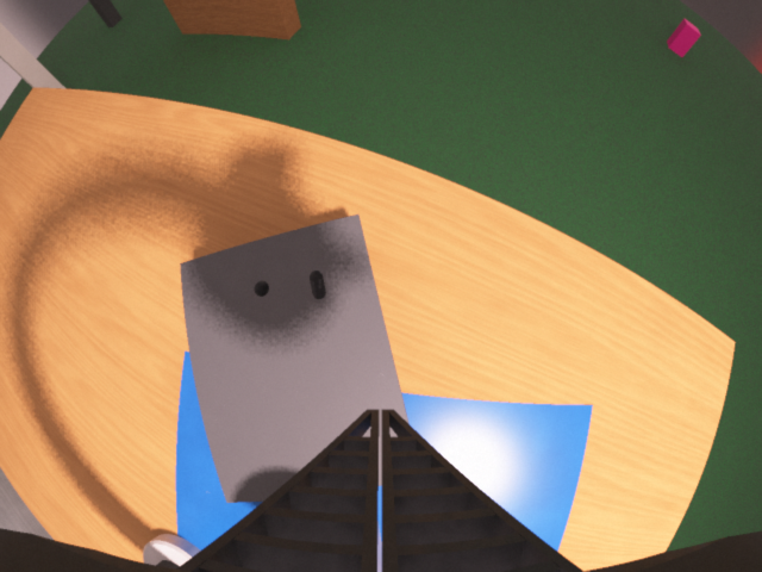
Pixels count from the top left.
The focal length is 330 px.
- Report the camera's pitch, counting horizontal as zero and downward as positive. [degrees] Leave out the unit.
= 79
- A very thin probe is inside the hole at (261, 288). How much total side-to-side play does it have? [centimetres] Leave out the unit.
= 1
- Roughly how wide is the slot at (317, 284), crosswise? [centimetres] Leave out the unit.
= 1
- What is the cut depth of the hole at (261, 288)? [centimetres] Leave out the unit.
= 2
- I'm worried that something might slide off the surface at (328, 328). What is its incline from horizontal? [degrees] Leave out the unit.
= 0
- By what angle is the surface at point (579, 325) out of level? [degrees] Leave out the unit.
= 0
